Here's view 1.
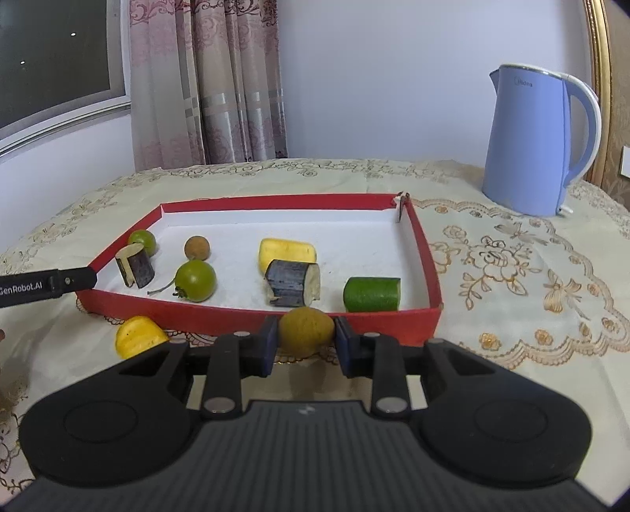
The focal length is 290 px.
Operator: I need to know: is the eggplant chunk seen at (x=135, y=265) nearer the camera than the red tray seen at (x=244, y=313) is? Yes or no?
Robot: No
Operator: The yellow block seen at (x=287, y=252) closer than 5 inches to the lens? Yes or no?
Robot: No
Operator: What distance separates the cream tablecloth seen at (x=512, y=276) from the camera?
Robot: 9.2 inches
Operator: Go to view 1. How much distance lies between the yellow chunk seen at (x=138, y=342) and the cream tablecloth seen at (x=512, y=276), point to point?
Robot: 12.7 inches
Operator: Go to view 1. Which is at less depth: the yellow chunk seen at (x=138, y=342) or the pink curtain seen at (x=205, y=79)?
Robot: The yellow chunk
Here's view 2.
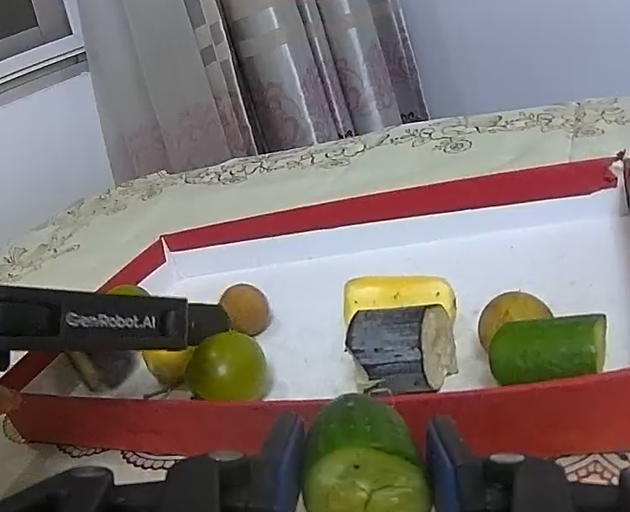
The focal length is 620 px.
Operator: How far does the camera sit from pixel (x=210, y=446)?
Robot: 9.3 inches
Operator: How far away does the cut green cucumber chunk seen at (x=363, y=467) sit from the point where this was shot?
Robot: 4.4 inches
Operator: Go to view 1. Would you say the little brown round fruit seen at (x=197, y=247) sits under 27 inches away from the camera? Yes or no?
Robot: Yes
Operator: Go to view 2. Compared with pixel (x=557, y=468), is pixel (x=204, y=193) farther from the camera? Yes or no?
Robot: Yes
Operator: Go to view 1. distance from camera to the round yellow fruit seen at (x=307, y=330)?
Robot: 4.9 inches
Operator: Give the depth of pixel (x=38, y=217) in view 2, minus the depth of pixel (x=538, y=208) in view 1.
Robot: 28.0 inches
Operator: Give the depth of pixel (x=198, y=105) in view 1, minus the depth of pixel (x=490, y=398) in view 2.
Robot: 26.1 inches
